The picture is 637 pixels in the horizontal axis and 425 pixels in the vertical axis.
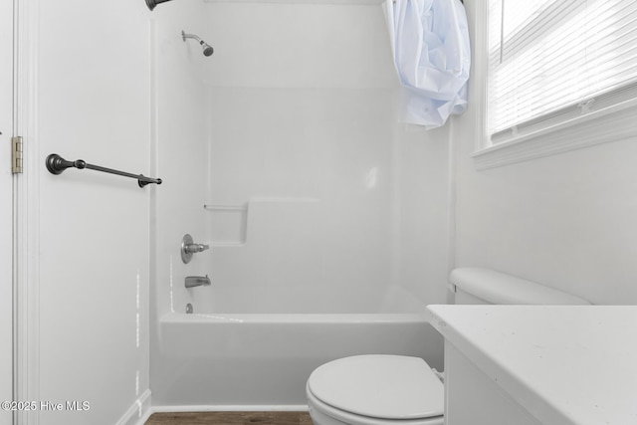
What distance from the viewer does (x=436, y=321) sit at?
49cm

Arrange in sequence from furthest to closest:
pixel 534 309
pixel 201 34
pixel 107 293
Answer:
1. pixel 201 34
2. pixel 107 293
3. pixel 534 309

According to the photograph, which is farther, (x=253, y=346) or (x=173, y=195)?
(x=173, y=195)

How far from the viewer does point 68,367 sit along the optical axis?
969mm

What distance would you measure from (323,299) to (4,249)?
63.6 inches

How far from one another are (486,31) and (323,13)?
1.08 m

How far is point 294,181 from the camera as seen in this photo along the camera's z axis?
222cm

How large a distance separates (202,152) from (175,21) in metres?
0.68

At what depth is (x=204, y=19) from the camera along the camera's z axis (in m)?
2.16

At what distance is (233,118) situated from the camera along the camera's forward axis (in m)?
2.22

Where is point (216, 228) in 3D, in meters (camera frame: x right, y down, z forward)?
(-0.60, 0.09, 2.23)

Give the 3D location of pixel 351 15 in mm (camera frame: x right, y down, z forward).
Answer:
(195, -1154, 2232)

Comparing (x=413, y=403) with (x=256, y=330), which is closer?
(x=413, y=403)

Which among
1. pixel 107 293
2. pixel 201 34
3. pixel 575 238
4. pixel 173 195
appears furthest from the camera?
pixel 201 34

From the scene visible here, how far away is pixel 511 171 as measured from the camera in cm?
125

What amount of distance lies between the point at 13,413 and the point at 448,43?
5.76ft

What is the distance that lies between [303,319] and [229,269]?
0.92 meters

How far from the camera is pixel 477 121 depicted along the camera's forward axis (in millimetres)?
1494

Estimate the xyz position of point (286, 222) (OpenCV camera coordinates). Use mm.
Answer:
(-186, 57, 2193)

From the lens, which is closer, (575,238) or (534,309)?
(534,309)

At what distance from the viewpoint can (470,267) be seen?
1.51 m

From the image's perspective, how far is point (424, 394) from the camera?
0.92 m

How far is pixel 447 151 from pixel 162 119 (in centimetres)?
123
